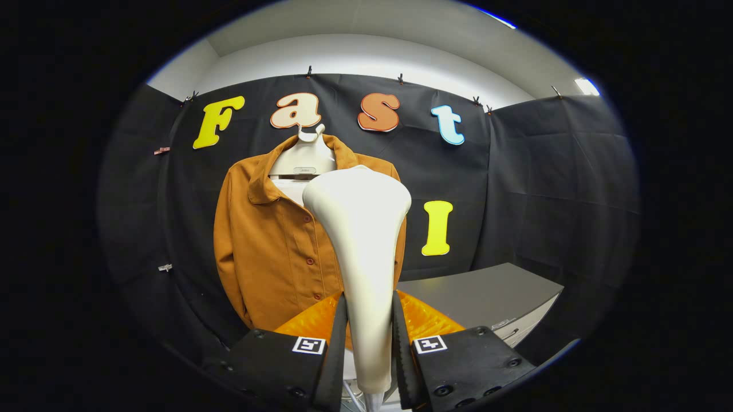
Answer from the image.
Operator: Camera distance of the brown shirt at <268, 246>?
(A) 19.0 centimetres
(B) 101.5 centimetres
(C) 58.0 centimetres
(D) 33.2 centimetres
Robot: (D)
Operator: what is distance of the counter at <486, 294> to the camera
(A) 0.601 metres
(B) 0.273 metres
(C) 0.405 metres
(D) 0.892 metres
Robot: (C)
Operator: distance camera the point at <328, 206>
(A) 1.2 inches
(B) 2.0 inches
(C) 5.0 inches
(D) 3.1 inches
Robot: (C)
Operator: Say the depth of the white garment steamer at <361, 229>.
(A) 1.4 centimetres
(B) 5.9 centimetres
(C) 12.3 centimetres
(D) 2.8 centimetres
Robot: (C)
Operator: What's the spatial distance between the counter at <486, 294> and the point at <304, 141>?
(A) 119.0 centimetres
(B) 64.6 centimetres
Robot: (B)
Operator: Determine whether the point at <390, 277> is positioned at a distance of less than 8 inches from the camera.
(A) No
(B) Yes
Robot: (B)
